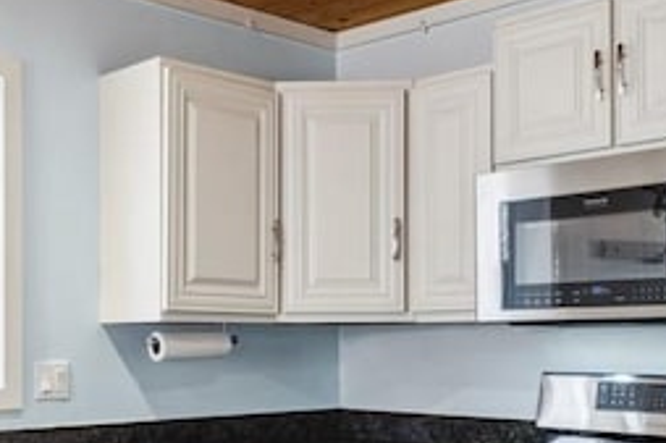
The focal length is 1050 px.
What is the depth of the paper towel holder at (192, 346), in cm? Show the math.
Edge pixels: (145, 346), (238, 345)
True span ~ 29.1 cm
Apparent span = sqrt((238 - 145)**2 + (346 - 345)**2) = 93 px
Distance = focal length * true span / apparent span = 1050 * 29.1 / 93 = 328.5 cm
